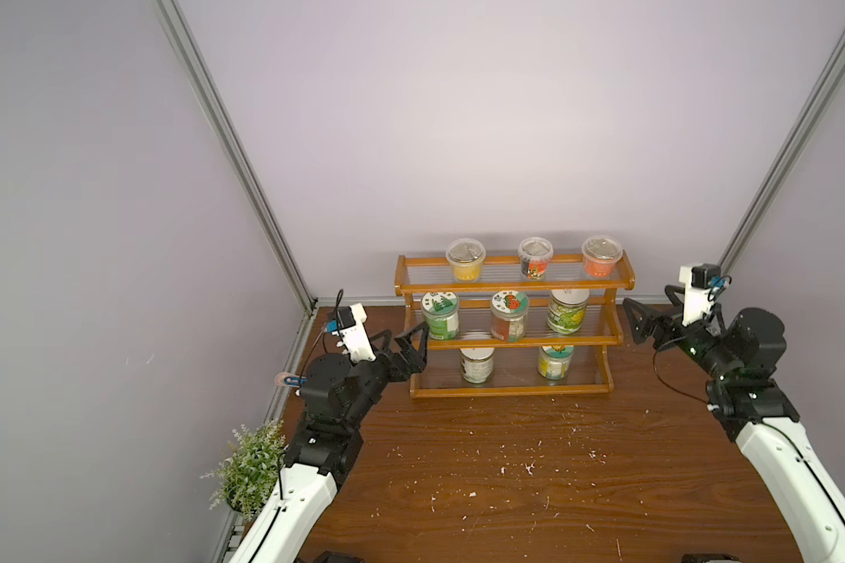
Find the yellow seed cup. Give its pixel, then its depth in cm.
(465, 255), 83.7 cm
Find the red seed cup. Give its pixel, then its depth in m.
(535, 252), 0.841 m
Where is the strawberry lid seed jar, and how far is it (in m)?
(509, 307), 0.887 m
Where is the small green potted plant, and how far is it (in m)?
(252, 449), 0.757 m
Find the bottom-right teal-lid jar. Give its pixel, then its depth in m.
(554, 363), 1.000 m
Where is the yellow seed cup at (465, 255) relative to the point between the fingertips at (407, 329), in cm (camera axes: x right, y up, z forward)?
9.8, 15.0, 10.5
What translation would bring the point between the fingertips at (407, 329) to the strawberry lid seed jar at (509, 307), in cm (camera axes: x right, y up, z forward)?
19.0, 4.9, 15.5
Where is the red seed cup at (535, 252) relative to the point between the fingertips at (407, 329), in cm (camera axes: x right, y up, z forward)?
23.8, 15.7, 10.9
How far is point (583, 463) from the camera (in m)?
0.919
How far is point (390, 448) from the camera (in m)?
0.945
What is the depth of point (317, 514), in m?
0.513
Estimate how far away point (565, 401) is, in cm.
102.1
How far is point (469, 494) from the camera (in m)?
0.877
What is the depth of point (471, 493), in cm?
87.6
